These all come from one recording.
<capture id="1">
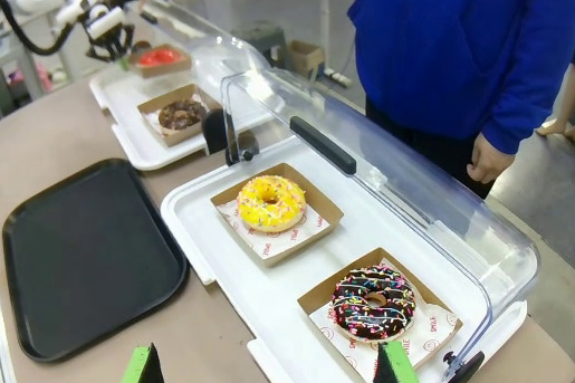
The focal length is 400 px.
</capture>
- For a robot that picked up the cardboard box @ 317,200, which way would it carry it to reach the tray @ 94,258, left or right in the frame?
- Left.
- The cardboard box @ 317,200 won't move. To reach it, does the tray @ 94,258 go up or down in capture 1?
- Up.
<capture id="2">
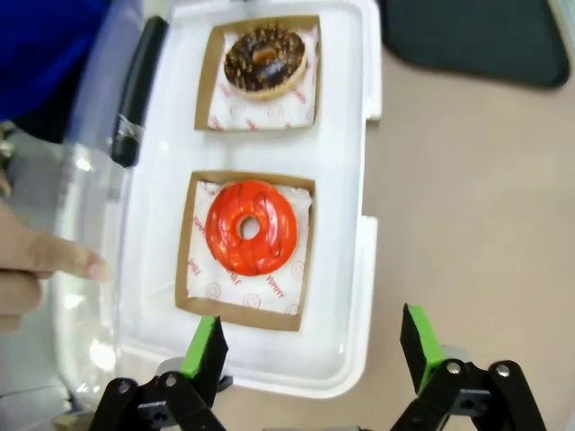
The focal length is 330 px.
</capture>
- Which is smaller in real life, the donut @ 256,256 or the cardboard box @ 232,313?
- The donut.
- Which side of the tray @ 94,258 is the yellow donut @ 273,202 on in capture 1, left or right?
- Right.
